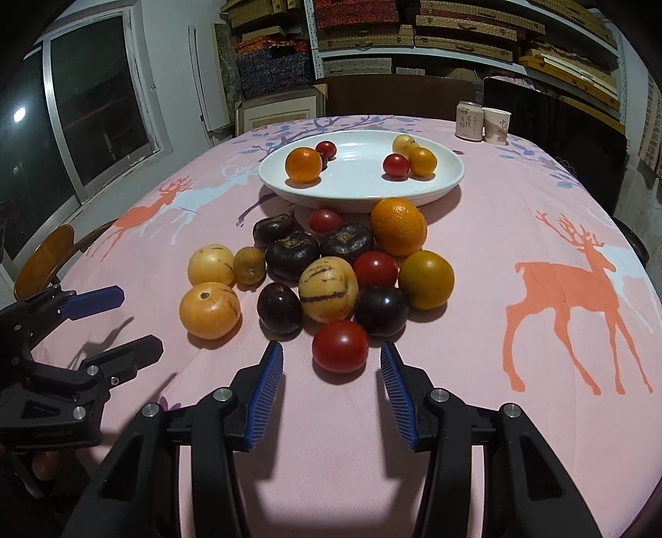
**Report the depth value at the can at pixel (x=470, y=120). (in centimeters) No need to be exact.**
41 centimeters.

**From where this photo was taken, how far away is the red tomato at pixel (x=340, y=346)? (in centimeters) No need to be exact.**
13 centimeters.

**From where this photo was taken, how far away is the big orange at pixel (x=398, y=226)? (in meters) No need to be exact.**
0.18 meters.

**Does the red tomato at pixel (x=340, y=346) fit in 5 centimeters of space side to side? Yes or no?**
Yes.

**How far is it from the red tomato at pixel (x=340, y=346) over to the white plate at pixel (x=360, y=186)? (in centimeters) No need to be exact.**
21 centimeters.

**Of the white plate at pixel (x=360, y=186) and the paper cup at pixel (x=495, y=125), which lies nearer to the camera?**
The white plate.

